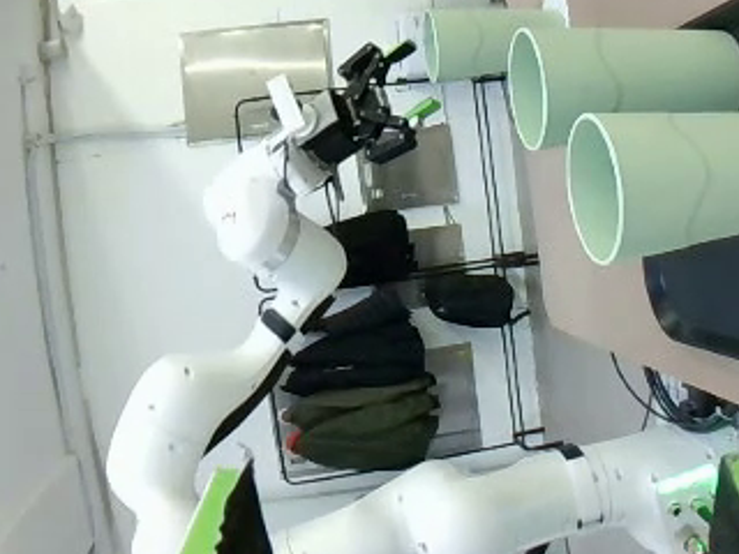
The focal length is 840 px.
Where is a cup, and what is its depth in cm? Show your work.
Location: (663, 183)
Endpoints: (708, 114), (708, 241)
Apparent size = 241 − 114 = 127 px
Physical size ≈ 7.2 cm
Distance from the camera = focal length × physical size ÷ apparent size = 840 × 7.2 ÷ 127 = 47.6 cm
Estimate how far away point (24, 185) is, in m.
3.482
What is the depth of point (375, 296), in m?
4.126
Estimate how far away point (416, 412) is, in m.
4.084
